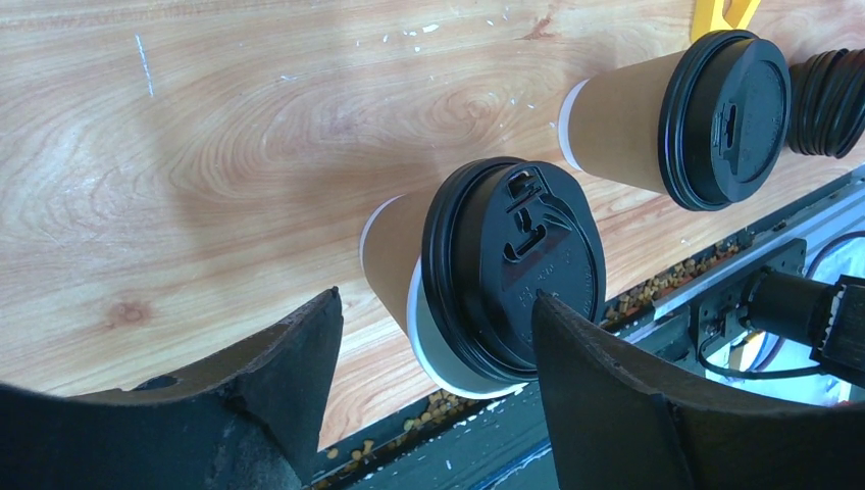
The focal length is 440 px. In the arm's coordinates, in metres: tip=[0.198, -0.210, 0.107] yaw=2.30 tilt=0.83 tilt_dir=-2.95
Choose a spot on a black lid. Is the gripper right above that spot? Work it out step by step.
Black lid: at (512, 239)
Going straight down, the gripper lands at: (433, 299)
Offset right in the picture ≈ 0.030 m
Offset up in the picture ≈ 0.019 m
Picture right, in the arm's axes = (cos(yaw), sin(yaw)) = (cos(2.30), sin(2.30)) = (-0.666, 0.746)
Picture up, in the arm's axes = (-sin(yaw), cos(yaw)) = (-0.746, -0.666)
Move = offset right × picture right + offset up × picture up = 0.030 × (-0.666, 0.746) + 0.019 × (-0.746, -0.666) = (-0.034, 0.010) m
Goal = tip + move = (0.198, -0.210) + (-0.034, 0.010) = (0.164, -0.200) m
Length of the move = √((-0.034)² + 0.010²) = 0.035 m
Lined up (within 0.02 m)? 0.035 ≥ 0.02, so no
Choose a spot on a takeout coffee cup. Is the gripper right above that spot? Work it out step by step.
Takeout coffee cup: at (674, 123)
Going straight down, the gripper lands at: (433, 299)
Offset right in the picture ≈ 0.129 m
Offset up in the picture ≈ 0.065 m
Picture right, in the arm's axes = (cos(yaw), sin(yaw)) = (cos(2.30), sin(2.30)) = (-0.666, 0.746)
Picture up, in the arm's axes = (-sin(yaw), cos(yaw)) = (-0.746, -0.666)
Move = offset right × picture right + offset up × picture up = 0.129 × (-0.666, 0.746) + 0.065 × (-0.746, -0.666) = (-0.134, 0.053) m
Goal = tip + move = (0.198, -0.210) + (-0.134, 0.053) = (0.064, -0.157) m
Length of the move = √((-0.134)² + 0.053²) = 0.144 m
Lined up (within 0.02 m)? 0.144 ≥ 0.02, so no
